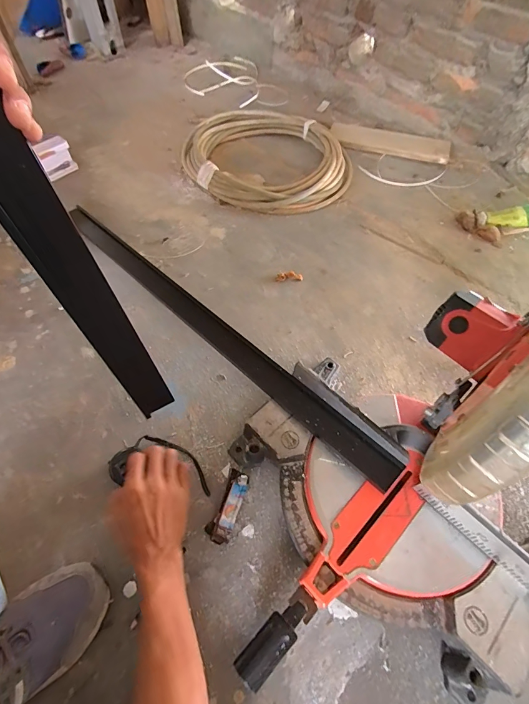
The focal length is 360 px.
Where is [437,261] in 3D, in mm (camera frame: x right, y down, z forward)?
(403, -210, 836)

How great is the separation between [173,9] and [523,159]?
1.25m

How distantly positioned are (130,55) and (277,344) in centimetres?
133.7

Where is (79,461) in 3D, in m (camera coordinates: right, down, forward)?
(-0.300, 0.179, 0.583)

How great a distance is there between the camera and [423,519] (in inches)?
19.04

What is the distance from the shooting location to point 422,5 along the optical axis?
91.4 centimetres

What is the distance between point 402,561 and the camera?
45.6 cm

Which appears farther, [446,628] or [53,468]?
[53,468]

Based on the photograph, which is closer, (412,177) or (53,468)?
(53,468)

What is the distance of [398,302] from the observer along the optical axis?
76.9 cm

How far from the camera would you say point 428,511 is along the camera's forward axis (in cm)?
48.8

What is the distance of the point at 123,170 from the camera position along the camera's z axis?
3.228 ft

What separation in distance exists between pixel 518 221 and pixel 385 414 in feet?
2.13

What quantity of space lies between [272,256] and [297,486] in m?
0.52

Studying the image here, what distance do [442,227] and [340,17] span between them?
0.73 metres

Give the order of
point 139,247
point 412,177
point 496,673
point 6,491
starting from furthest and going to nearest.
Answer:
point 412,177 → point 139,247 → point 6,491 → point 496,673

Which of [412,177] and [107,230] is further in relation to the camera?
[412,177]

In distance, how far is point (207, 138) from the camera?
1.02 metres

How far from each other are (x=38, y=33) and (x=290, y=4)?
94.7cm

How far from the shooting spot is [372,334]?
2.378 feet

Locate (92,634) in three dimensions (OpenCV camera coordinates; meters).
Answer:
(-0.215, 0.355, 0.451)

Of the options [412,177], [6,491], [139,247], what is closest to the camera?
[6,491]

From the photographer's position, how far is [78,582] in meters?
0.45
